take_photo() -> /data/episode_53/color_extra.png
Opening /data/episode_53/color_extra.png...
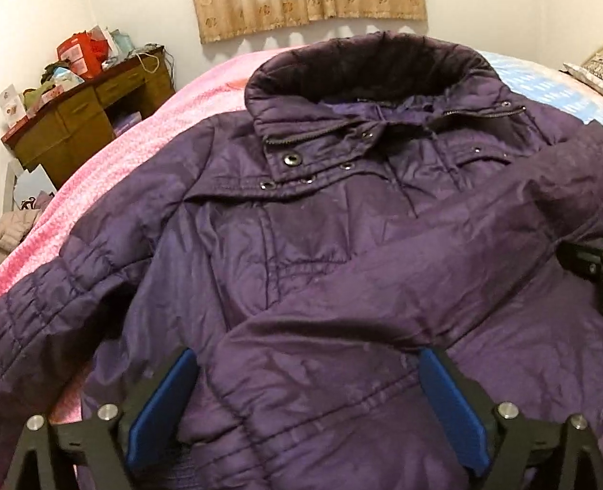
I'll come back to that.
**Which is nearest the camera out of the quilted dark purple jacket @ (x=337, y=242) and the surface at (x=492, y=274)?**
The surface at (x=492, y=274) sits closer.

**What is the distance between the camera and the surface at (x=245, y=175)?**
It's about 18.1 cm away.

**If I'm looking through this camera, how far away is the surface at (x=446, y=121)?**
About 18.9 cm from the camera.

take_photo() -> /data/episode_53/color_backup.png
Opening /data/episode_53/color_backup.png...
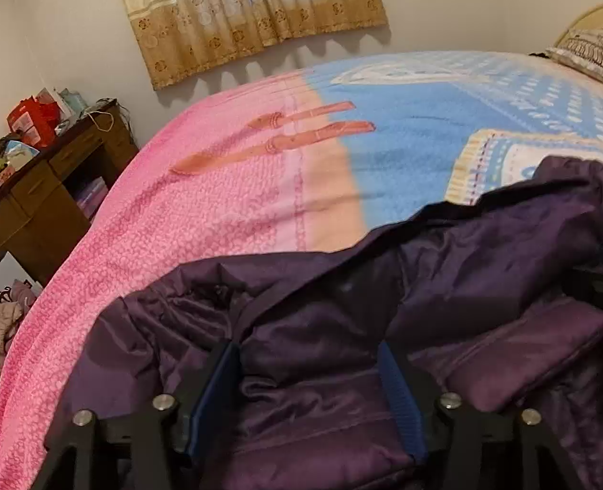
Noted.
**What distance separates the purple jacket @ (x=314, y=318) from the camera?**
It's roughly 11.3 cm from the lens.

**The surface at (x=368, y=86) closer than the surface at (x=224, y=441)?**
no

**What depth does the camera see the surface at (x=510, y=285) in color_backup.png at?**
I'd say 10.3 cm.

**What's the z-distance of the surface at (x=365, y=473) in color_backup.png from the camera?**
6.3 cm, roughly.

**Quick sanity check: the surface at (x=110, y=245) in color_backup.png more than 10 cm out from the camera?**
yes

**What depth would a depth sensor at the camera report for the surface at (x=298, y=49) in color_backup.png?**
Roughly 148.6 cm from the viewpoint.

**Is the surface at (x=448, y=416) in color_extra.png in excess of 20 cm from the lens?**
no

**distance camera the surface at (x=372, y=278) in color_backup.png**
Close to 11.9 cm.

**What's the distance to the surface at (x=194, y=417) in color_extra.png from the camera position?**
8.5 cm, roughly.

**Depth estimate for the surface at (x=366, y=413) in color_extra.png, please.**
About 8.5 cm from the camera.

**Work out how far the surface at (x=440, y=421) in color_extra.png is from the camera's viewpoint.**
The depth is 7.8 cm.

